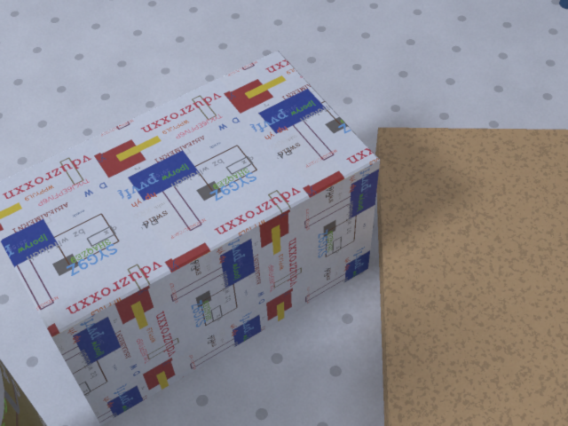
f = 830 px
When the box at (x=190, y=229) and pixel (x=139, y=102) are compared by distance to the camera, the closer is the box at (x=190, y=229).
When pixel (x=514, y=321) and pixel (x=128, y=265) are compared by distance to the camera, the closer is pixel (x=128, y=265).
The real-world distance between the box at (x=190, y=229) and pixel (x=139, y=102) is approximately 16 centimetres.
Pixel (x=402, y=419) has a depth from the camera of 30 centimetres.
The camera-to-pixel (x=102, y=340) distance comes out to 28 centimetres.
